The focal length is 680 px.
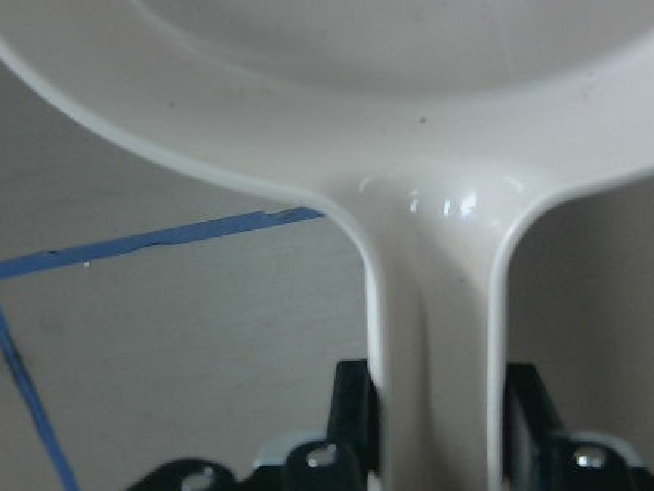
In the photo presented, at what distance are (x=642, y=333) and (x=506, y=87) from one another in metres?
0.251

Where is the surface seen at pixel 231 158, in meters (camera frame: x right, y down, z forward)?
(-0.022, -0.020, 0.160)

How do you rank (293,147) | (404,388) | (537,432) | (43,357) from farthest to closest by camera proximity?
(43,357) > (293,147) > (404,388) > (537,432)

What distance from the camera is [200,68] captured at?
0.186 metres

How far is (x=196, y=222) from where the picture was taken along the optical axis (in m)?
0.386

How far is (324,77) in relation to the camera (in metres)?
0.190

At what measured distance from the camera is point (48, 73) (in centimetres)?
15.1

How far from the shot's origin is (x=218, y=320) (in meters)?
0.402

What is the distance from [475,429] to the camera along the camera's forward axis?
146 mm

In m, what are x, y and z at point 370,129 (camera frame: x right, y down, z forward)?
(0.011, -0.030, 0.177)

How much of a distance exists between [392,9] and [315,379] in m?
0.263

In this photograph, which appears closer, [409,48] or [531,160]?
[531,160]

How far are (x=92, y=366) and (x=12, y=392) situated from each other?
55 mm

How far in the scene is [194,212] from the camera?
38.4 cm

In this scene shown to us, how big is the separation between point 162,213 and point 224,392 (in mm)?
114

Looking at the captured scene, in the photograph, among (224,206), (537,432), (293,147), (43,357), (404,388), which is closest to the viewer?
(537,432)

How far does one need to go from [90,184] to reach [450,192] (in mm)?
276

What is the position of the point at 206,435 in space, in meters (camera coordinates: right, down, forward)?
(-0.073, 0.117, 0.427)

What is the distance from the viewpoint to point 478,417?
5.72 inches

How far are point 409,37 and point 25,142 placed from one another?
0.268 m

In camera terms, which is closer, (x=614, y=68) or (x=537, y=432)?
(x=537, y=432)

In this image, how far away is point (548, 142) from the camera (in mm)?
162

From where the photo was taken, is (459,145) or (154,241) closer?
(459,145)
